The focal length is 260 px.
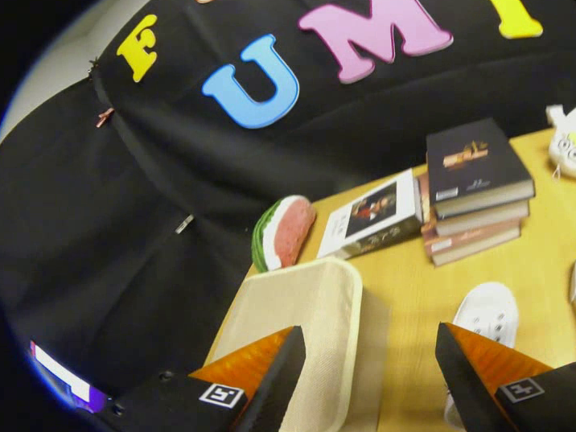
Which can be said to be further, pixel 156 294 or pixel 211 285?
pixel 211 285

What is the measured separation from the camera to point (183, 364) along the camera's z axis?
858 mm

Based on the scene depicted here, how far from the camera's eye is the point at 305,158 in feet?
3.053

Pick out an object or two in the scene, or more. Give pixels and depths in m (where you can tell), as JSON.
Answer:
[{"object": "watermelon-slice toy", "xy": [283, 233], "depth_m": 0.694}, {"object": "beige storage box", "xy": [313, 335]}, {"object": "round wooden table", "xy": [574, 245], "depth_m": 0.220}, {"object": "leaning book", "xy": [376, 217], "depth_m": 0.534}]

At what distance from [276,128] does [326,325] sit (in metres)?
0.797

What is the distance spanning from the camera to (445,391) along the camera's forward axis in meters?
0.230

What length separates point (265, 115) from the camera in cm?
86.6

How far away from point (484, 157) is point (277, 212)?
1.790ft

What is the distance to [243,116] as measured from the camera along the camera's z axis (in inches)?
35.17

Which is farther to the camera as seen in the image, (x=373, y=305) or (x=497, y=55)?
(x=497, y=55)

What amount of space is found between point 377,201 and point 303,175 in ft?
1.473

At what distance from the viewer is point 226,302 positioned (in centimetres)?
114.4

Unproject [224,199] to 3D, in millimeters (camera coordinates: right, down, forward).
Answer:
(-290, -86, 1175)

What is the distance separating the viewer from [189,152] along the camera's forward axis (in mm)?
1037

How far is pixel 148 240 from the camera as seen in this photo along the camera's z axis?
1064 mm

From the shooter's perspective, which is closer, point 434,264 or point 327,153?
point 434,264

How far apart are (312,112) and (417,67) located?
0.367 metres

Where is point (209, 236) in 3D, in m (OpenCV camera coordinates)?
(-0.387, 0.109, 1.245)
